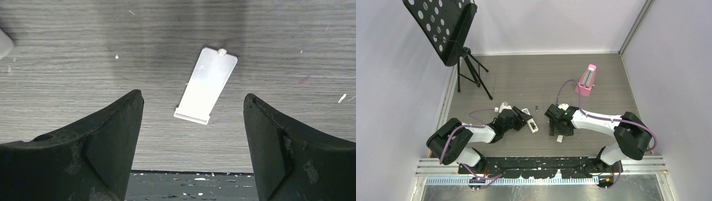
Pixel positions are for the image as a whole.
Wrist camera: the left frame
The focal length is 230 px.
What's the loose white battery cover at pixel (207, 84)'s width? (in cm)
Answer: 2.5
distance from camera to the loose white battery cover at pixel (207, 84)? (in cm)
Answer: 16.2
